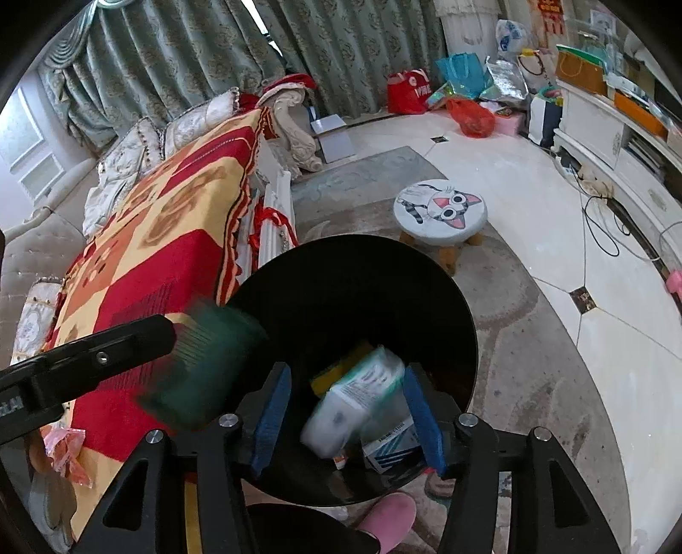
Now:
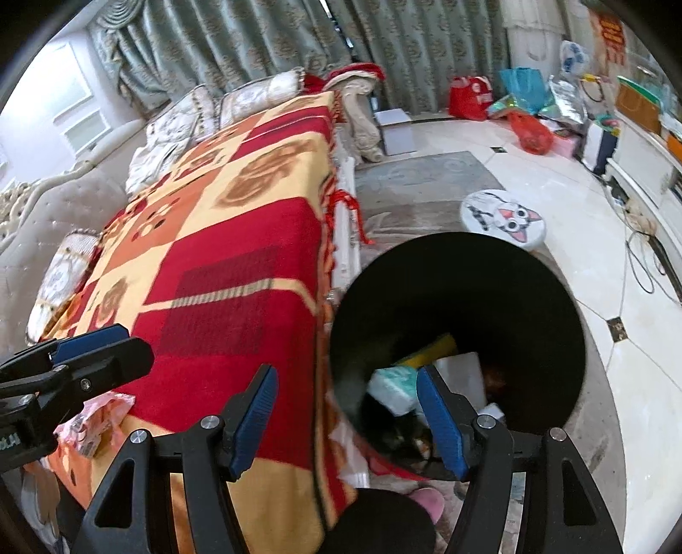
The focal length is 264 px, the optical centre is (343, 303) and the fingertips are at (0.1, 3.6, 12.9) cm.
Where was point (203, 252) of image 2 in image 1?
[127, 294]
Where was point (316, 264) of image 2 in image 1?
[215, 292]
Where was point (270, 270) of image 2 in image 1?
[165, 306]
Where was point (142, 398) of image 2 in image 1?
[90, 430]
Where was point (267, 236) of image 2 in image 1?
[169, 272]
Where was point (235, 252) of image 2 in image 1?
[146, 291]
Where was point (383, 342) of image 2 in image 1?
[297, 358]
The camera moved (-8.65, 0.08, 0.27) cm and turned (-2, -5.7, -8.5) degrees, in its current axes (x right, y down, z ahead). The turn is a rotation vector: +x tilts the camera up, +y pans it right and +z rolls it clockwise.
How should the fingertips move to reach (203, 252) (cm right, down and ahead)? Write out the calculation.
In image 1: (127, 294)
Lens distortion: too large to triangulate
Depth ≈ 29.7 cm
Right of the camera ≈ -17.7 cm
Down from the camera ≈ -6.5 cm
Offset = (right, down, depth) - fingertips = (-17.7, -6.5, 29.7) - (0.1, 3.6, 12.9) = (-17.8, -10.1, 16.8) cm
Would the fingertips close on that exact spot? no
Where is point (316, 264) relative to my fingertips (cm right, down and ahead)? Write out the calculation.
In image 1: (215, 292)
Lens distortion: too large to triangulate
Depth ≈ 28.0 cm
Right of the camera = (x - centre x) * depth / focal length = (316 - 343) * 28.0 / 264 = -2.9 cm
Down from the camera = (y - centre y) * depth / focal length = (264 - 303) * 28.0 / 264 = -4.1 cm
Offset = (right, down, depth) - fingertips = (-2.9, -4.1, 28.0) - (0.1, 3.6, 12.9) = (-3.0, -7.7, 15.1) cm
Would the fingertips close on that exact spot? no
